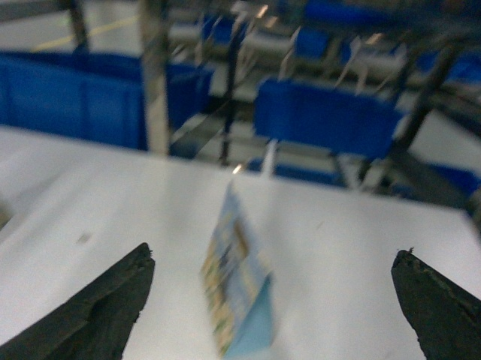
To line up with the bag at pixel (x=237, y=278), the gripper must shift left.
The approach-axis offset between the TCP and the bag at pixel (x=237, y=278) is 140 millimeters.
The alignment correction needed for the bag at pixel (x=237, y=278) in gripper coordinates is 20 millimeters to the left and 163 millimeters down.
